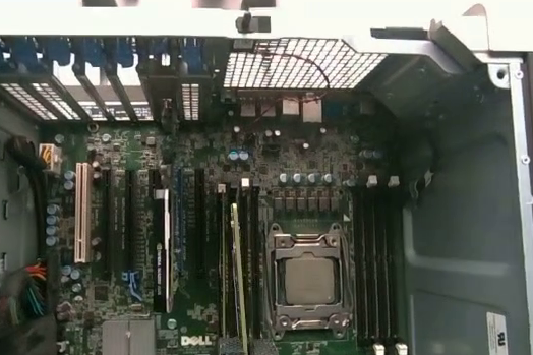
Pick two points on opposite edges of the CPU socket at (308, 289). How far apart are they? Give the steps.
True span: about 8.3 cm
Endpoints: (308, 234), (309, 329)
Apparent span = sqrt((309 - 308)^2 + (329 - 234)^2) = 95 px
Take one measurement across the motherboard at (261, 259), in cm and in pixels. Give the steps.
True span: about 30.3 cm
Endpoints: (61, 273), (400, 250)
Apparent span = sqrt((400 - 61)^2 + (273 - 250)^2) = 340 px
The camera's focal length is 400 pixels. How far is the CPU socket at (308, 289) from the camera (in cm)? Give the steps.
Distance = focal length * true span / apparent span = 400 * 8.3 / 95 = 34.9 cm
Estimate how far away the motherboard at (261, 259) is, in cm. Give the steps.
Distance = focal length * true span / apparent span = 400 * 30.3 / 340 = 35.6 cm
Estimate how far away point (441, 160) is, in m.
0.317
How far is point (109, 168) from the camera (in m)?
0.361
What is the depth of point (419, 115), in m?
0.325
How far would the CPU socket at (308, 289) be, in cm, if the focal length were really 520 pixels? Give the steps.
Distance = focal length * true span / apparent span = 520 * 8.3 / 95 = 45.4 cm
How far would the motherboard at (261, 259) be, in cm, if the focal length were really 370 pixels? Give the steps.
Distance = focal length * true span / apparent span = 370 * 30.3 / 340 = 33.0 cm
